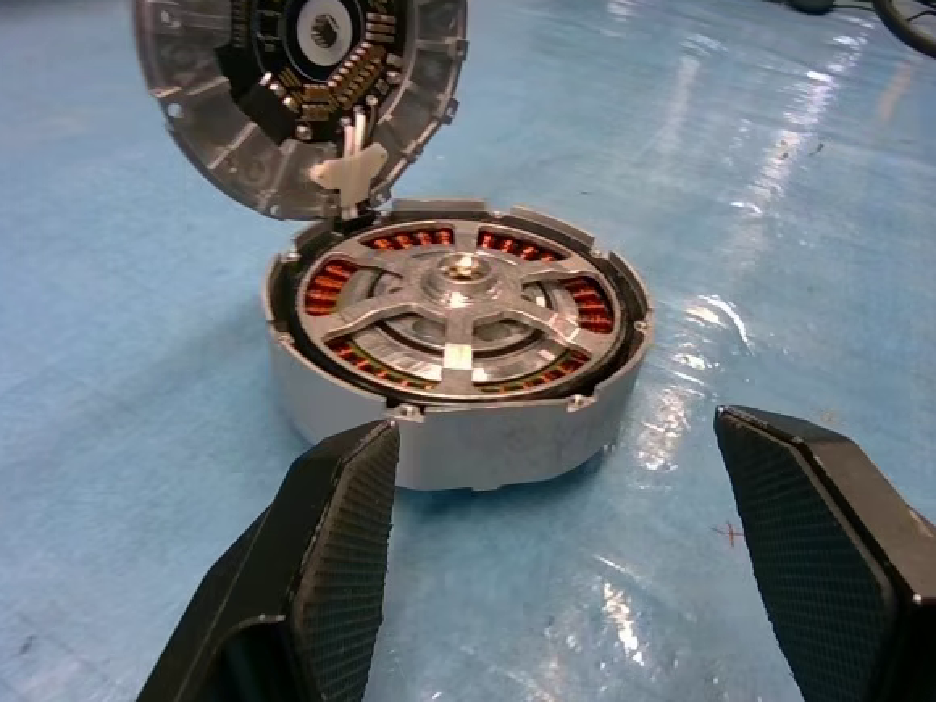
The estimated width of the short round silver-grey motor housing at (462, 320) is 8.4 cm.
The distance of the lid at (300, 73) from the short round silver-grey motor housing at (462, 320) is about 7.3 cm.
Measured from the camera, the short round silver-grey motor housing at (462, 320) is 14.9 cm away.
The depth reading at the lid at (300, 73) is 15.4 cm.
